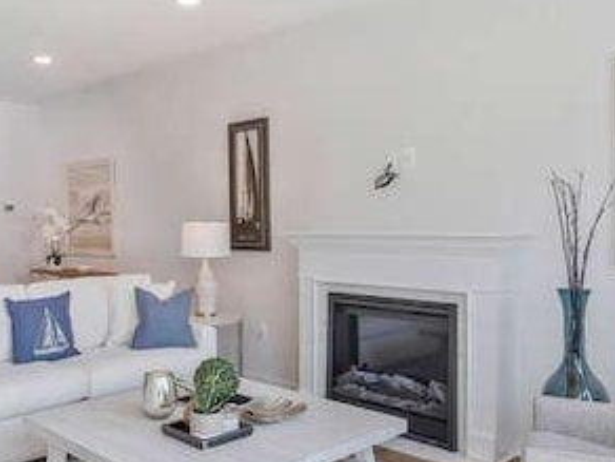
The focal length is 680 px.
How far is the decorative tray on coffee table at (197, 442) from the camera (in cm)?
266.2
